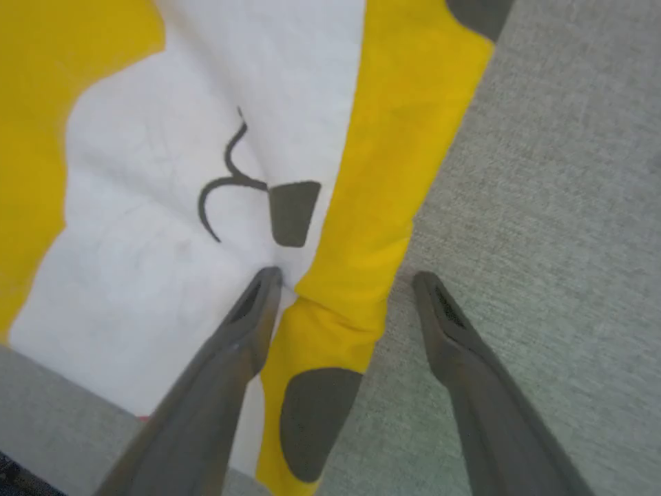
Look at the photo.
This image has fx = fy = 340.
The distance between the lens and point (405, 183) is 3.7 inches.
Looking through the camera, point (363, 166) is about 3.7 inches away.
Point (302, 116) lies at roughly 3.7 inches from the camera.
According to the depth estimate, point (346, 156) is 3.7 inches from the camera.
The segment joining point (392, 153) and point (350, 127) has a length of 0.5 inches.
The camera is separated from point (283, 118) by 3.7 inches.
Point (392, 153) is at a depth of 3.7 inches.
